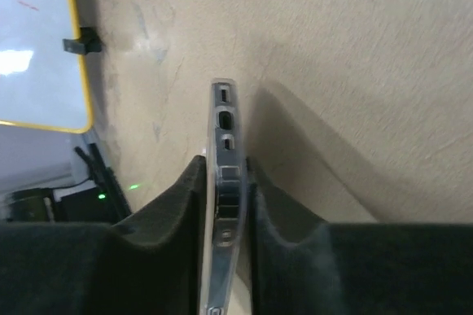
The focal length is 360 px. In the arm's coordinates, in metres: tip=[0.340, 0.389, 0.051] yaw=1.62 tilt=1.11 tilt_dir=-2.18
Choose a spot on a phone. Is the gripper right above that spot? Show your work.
Phone: pixel (225, 156)
Going straight down, the gripper lands at: (287, 145)
Offset right in the image ≈ 0.024 m, ignoring height (the point only appears left of the landing spot because of the viewpoint)
Offset up in the image ≈ 0.014 m, ignoring height (the point only appears below the landing spot because of the viewpoint)
Image right, in the arm's axes = (cos(yaw), sin(yaw)) = (cos(1.62), sin(1.62)) = (-0.049, 0.999)
Image up, in the arm's axes = (-sin(yaw), cos(yaw)) = (-0.999, -0.049)
Move = offset right * image right + offset up * image up = 0.024 * (-0.049, 0.999) + 0.014 * (-0.999, -0.049) = (-0.015, 0.023) m
Target = tip + move = (0.340, 0.389) + (-0.015, 0.023) = (0.325, 0.412) m
Length of the move = sqrt((-0.015)^2 + 0.023^2) = 0.027 m
Lined up (within 0.02 m)? 0.027 >= 0.02, so no
